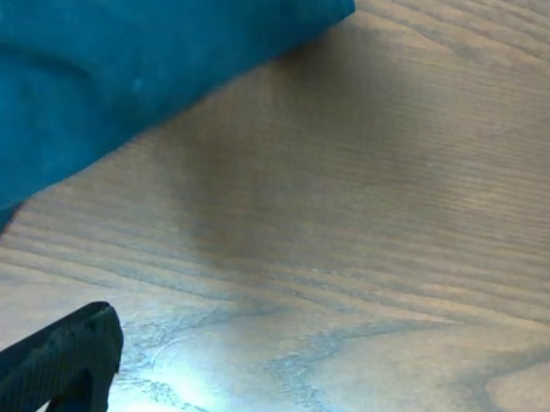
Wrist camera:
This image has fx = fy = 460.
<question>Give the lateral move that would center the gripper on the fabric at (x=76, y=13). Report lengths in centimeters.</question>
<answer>Best guess: 11.7cm to the left.</answer>
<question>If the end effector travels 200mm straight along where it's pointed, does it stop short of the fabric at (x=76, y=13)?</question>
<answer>no</answer>
